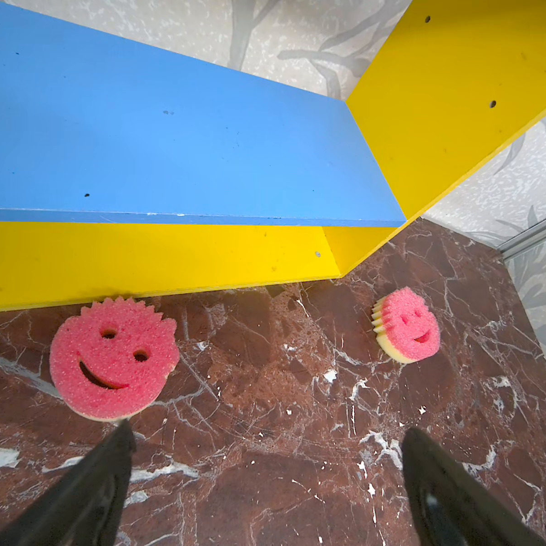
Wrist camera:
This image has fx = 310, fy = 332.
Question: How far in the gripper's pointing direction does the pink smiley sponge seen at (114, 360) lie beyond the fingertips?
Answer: 14.8 cm.

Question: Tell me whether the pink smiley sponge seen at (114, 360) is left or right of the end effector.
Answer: Left.

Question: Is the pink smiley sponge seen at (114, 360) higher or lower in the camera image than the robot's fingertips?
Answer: Higher.

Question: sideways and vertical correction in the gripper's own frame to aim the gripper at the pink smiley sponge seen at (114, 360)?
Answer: 13.0 cm to the left / 9.7 cm down.

